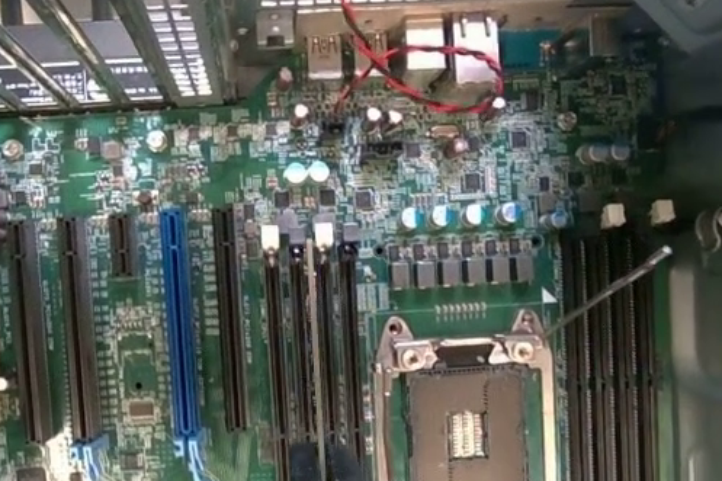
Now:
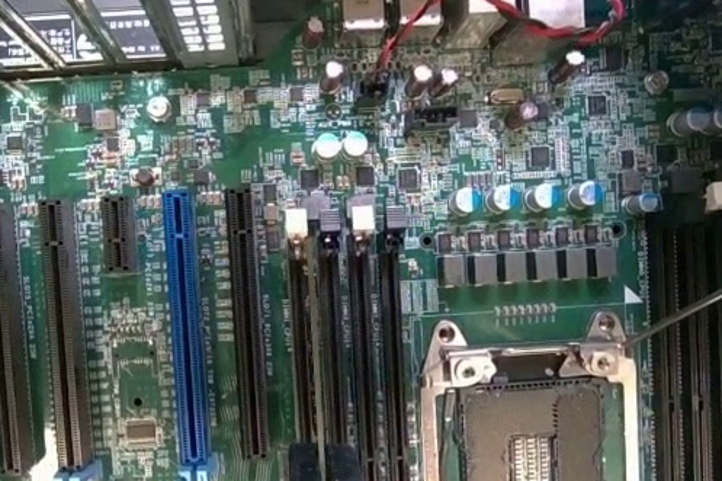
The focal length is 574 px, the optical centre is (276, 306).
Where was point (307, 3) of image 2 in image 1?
[279, 54]
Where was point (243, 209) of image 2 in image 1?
[227, 225]
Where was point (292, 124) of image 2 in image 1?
[268, 154]
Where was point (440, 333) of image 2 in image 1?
[390, 327]
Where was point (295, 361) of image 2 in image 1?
[270, 351]
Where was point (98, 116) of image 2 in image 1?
[105, 147]
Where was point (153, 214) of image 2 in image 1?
[151, 228]
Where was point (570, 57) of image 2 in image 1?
[494, 102]
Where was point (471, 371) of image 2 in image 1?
[415, 358]
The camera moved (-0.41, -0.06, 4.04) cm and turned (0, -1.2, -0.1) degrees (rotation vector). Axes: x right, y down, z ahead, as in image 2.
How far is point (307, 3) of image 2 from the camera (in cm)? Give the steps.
In image 1: (279, 54)
Lens distortion: small
With the camera's turn undone = (279, 54) rotated by (0, 1.2, 0.1) degrees = (291, 54)
Shift in y = 54 - 3 = 51 px
Pixels from centre = 54 - 306 = -252 px
Depth = (focal length × move down - pixels from centre × move ahead) / shift = (574 × (-0.06) - (-252) × 4.04) / 51 = (-34.44 - (-1018.08)) / 51 = 983.64 / 51 = 19.3 cm
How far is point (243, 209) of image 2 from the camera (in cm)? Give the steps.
In image 1: (227, 225)
Lens distortion: small
With the camera's turn undone = (227, 225) rotated by (0, 1.2, 0.1) degrees = (239, 225)
Shift in y = 225 - 209 = 16 px
Pixels from centre = 225 - 306 = -81 px
Depth = (focal length × move down - pixels from centre × move ahead) / shift = (574 × (-0.06) - (-81) × 4.04) / 16 = (-34.44 - (-327.24)) / 16 = 292.8 / 16 = 18.3 cm
